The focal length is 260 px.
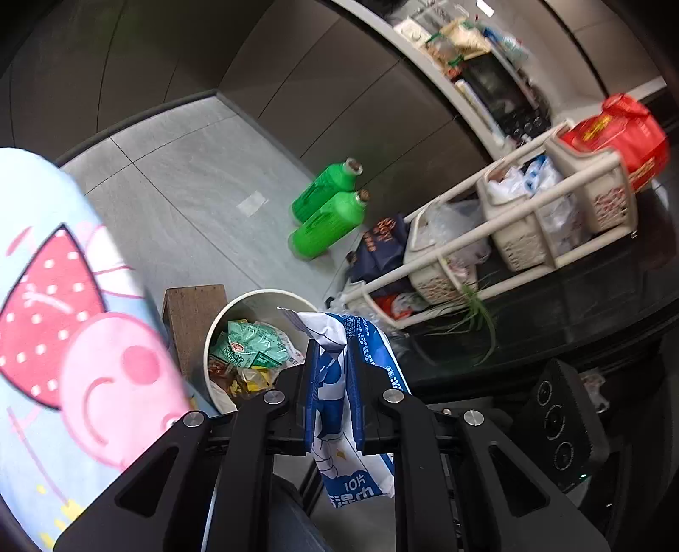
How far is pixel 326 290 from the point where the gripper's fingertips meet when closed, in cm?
91.1

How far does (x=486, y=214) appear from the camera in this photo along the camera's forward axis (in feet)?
1.85

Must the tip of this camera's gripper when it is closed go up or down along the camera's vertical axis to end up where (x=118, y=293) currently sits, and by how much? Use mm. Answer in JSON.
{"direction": "up", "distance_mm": 29}

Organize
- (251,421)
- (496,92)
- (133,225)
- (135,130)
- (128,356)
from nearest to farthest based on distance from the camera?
(251,421) < (128,356) < (133,225) < (135,130) < (496,92)

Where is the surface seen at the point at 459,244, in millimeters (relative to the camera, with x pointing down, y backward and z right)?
(-102, -591, 314)

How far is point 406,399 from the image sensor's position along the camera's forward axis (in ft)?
0.24

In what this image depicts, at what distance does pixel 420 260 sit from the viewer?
68.5cm

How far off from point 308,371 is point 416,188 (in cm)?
111.3

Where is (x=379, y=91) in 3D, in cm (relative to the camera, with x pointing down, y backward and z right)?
(-74.8, -78.8, 17.7)

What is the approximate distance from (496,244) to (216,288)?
67.4 cm

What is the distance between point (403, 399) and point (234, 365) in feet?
1.04

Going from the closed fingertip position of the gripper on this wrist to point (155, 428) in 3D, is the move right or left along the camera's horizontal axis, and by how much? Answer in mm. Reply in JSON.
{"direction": "left", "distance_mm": 117}

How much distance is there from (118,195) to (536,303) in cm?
131.9

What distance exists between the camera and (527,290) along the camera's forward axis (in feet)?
1.98

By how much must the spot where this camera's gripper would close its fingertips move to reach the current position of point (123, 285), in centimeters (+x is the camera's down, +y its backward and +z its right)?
(-3.5, -1.2, -15.0)

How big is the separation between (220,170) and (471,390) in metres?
1.14

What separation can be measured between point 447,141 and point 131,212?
3.789ft

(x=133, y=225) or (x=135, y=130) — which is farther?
(x=135, y=130)

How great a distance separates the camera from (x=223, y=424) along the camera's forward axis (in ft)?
0.23

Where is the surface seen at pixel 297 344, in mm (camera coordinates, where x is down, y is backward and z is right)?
(97, -421, -59)

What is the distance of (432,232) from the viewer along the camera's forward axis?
724mm

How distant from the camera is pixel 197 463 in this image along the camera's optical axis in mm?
50

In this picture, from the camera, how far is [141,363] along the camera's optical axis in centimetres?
13.4

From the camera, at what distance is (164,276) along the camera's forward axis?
25.75 inches

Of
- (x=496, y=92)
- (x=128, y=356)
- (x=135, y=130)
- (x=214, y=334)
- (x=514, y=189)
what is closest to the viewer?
(x=128, y=356)

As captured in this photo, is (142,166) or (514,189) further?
(142,166)
